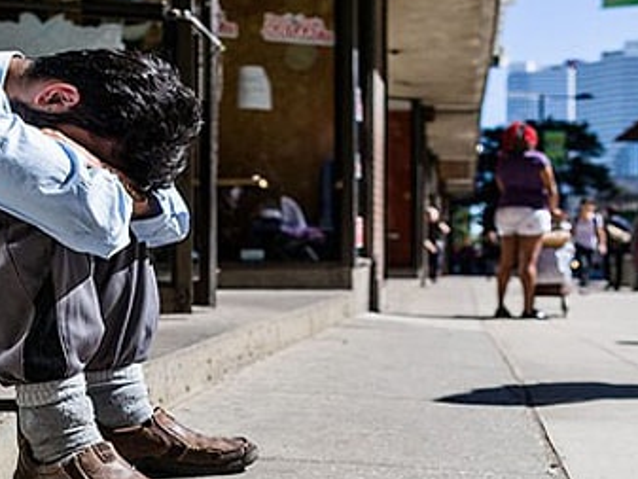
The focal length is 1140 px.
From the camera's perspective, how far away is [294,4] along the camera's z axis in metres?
9.89

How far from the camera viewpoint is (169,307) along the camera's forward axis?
5376 millimetres

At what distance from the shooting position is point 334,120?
945 centimetres

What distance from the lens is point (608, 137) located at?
70.6m

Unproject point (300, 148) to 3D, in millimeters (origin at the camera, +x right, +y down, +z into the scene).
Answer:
(-162, -780, 9825)

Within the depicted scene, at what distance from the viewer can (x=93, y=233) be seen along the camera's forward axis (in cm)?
198

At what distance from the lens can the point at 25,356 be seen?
200 cm

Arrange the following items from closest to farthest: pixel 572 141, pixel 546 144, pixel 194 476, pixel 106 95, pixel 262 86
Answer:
pixel 106 95
pixel 194 476
pixel 262 86
pixel 546 144
pixel 572 141

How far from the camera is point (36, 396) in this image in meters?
2.06

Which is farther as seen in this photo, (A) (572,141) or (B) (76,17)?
(A) (572,141)

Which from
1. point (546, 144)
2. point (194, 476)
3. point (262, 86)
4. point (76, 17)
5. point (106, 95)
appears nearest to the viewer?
point (106, 95)

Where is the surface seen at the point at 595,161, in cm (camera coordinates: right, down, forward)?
(1620, -455, 6679)

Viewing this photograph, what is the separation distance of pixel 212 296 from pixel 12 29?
1.62 m

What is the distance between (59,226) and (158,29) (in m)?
3.51

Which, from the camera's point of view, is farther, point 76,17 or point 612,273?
point 612,273

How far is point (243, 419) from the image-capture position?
11.7ft

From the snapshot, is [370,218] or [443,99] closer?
[370,218]

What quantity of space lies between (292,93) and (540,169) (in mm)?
2284

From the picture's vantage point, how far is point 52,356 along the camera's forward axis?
6.63ft

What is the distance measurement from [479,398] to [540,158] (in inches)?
204

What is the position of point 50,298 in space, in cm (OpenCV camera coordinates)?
(-47, 10, 201)

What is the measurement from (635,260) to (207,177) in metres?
14.0

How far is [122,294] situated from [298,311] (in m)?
3.68
